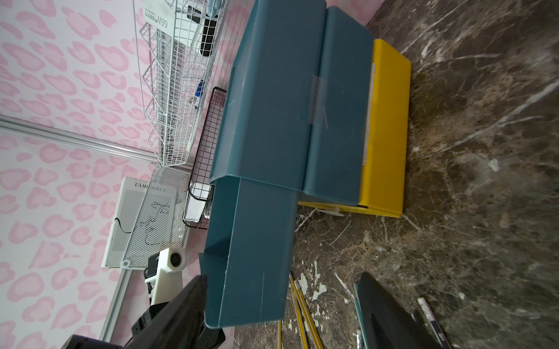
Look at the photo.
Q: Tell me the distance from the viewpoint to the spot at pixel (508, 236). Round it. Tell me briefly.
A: Close to 17 centimeters.
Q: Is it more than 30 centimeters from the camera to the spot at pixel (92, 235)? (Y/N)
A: Y.
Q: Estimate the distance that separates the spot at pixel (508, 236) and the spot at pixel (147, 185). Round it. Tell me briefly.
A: Close to 86 centimeters.
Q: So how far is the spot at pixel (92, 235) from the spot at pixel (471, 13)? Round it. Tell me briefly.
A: 106 centimeters
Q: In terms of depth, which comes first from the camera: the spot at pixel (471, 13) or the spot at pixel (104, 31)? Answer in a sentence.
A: The spot at pixel (471, 13) sits closer.
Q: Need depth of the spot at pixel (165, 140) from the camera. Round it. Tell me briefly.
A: Somewhere near 66 centimeters.
